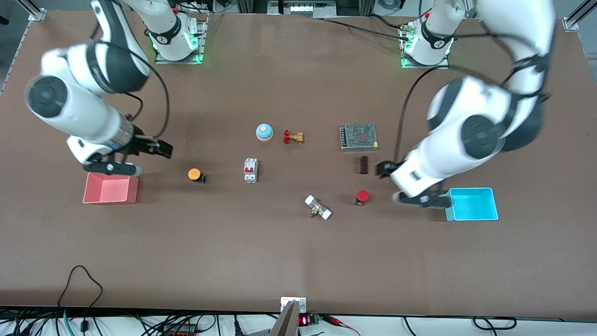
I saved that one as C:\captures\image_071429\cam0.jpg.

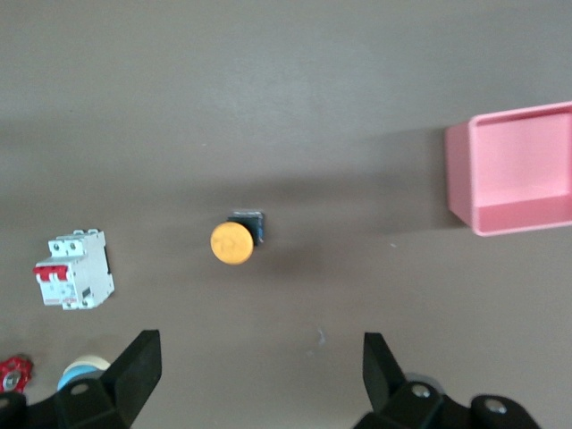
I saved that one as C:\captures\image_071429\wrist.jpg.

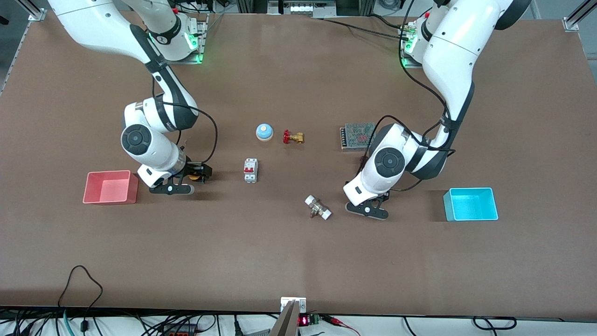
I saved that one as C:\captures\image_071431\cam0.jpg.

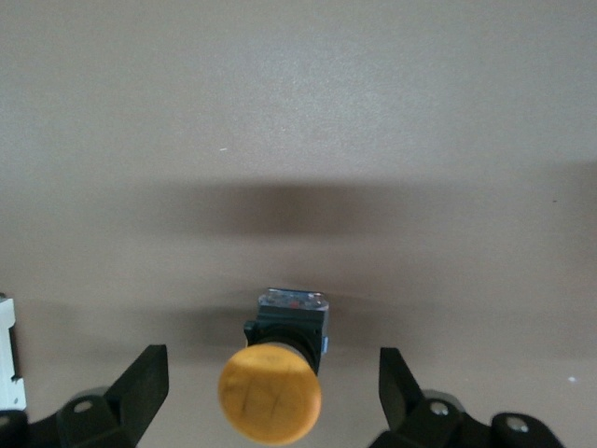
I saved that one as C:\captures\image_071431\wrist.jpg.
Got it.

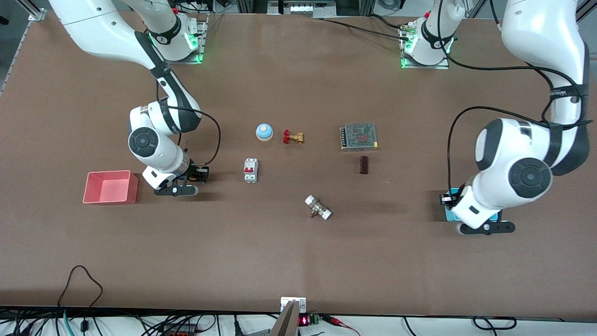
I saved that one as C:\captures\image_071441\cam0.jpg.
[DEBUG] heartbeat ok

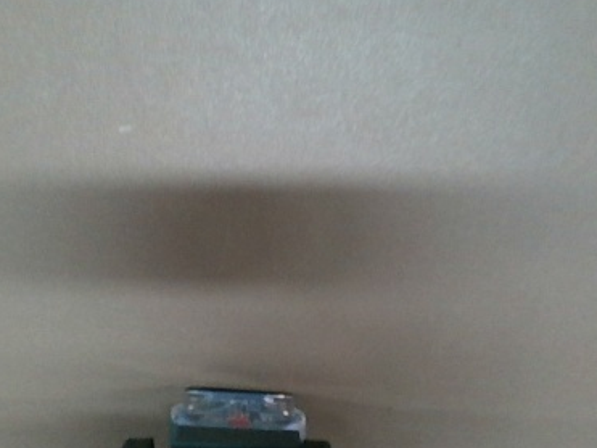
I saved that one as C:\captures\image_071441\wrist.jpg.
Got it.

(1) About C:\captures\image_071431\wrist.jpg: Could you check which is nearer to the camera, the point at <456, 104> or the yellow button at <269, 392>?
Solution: The yellow button at <269, 392>.
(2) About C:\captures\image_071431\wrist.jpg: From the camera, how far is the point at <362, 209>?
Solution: 19.5 centimetres.
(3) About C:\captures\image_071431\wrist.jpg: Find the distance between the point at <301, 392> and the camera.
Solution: 12.8 centimetres.
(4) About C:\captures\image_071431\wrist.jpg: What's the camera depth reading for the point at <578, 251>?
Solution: 19.4 centimetres.
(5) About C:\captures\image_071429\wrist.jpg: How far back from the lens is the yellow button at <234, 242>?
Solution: 31.3 centimetres.
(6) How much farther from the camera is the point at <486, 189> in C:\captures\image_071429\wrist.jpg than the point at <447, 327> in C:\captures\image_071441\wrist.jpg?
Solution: 19.1 centimetres.
